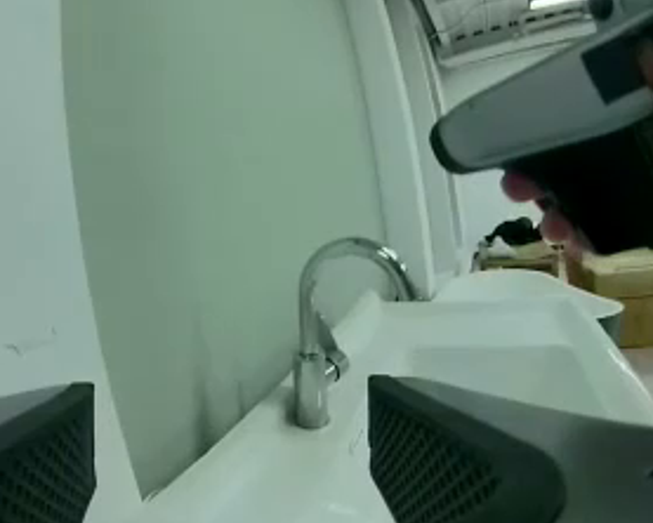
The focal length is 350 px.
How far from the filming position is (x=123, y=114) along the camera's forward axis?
1.382 ft

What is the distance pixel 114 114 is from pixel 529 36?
5.136 meters

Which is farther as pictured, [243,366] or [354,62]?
[354,62]

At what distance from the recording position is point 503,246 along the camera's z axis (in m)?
2.518

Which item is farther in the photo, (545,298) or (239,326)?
(545,298)

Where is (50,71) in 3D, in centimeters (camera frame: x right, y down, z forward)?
(-22.1, -15.6, 20.9)

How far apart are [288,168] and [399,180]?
0.941 metres

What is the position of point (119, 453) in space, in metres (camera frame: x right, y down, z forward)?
(-0.174, 0.178, 0.265)

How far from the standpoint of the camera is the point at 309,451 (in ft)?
1.440

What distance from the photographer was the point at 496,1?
10.944 ft

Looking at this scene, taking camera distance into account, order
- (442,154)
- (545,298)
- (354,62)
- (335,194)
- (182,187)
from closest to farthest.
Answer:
(442,154)
(182,187)
(545,298)
(335,194)
(354,62)

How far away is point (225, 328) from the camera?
0.622 meters

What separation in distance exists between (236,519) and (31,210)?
35.8 centimetres

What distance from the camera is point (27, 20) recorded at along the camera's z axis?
0.182m

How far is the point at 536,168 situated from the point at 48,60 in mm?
346

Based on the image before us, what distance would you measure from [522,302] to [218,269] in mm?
681

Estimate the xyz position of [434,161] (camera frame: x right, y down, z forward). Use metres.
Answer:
(0.836, -0.738, 2.647)

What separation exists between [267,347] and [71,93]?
60.0 cm

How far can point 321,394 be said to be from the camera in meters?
0.491

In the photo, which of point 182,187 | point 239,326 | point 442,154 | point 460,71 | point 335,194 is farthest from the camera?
point 460,71

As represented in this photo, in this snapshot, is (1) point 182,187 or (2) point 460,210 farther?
(2) point 460,210

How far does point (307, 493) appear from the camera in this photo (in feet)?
1.235

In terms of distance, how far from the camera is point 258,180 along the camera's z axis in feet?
2.434
